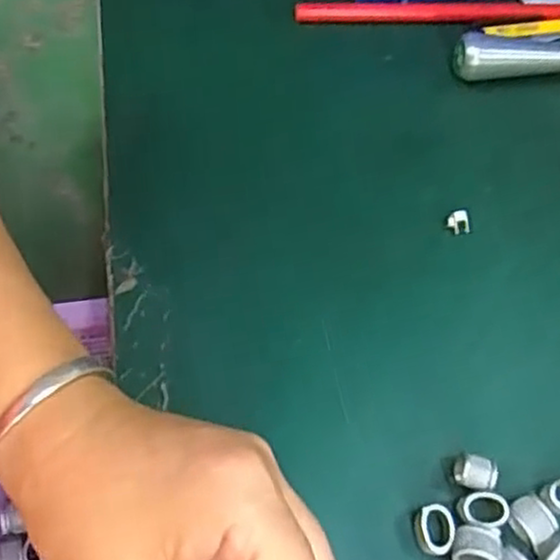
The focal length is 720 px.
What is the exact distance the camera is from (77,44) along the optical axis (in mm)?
1281

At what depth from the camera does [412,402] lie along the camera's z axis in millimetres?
293

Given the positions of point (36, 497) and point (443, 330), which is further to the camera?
point (443, 330)

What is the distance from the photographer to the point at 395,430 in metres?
0.288

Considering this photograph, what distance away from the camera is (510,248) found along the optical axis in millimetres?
320

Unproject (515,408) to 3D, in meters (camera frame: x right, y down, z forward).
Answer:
(0.095, 0.052, 0.294)

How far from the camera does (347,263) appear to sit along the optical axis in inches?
12.39

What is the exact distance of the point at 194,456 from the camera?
0.698ft

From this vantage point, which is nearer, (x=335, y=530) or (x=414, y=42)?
(x=335, y=530)

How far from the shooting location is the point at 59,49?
4.243 feet

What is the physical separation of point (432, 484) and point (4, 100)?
1240mm

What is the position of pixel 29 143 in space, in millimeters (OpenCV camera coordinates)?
(-443, -241, 1256)

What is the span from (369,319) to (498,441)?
7.0 centimetres

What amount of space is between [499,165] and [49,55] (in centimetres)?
115.9

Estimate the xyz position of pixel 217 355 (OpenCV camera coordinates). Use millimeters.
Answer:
(-26, 31, 298)

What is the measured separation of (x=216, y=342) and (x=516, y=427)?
0.413ft

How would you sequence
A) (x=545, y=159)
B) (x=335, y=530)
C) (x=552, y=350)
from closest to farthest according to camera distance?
1. (x=335, y=530)
2. (x=552, y=350)
3. (x=545, y=159)

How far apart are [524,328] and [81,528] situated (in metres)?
0.195

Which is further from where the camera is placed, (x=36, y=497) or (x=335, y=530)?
(x=335, y=530)

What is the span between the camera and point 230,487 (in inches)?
8.19

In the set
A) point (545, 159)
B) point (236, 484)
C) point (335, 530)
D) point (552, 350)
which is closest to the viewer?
point (236, 484)

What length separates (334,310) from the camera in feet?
1.009

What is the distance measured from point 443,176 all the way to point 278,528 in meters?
0.185
